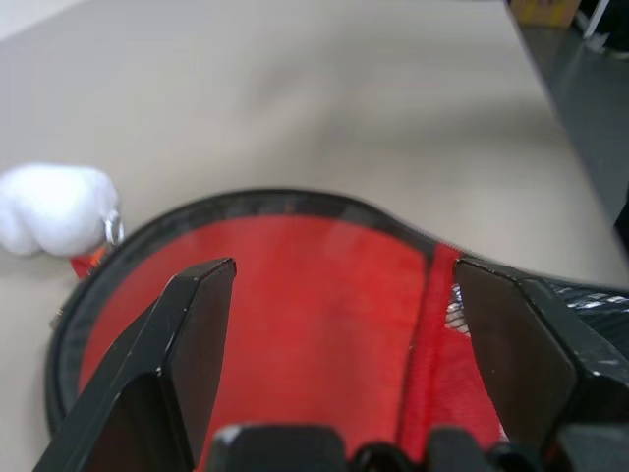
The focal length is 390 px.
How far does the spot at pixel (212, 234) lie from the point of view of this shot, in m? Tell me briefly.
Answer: The spot at pixel (212, 234) sits 0.201 m from the camera.
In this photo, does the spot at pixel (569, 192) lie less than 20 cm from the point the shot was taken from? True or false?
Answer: False
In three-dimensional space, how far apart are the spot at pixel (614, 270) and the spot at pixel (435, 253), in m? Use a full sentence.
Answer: The distance separating the spot at pixel (614, 270) and the spot at pixel (435, 253) is roughly 0.100 m.
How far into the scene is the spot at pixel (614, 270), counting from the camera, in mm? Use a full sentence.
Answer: In this image, the depth of the spot at pixel (614, 270) is roughly 201 mm.
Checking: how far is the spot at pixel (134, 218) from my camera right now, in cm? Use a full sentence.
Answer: The estimated depth of the spot at pixel (134, 218) from the camera is 22.7 cm.
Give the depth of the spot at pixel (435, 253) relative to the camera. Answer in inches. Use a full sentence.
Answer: From where the picture was taken, the spot at pixel (435, 253) is about 7.4 in away.
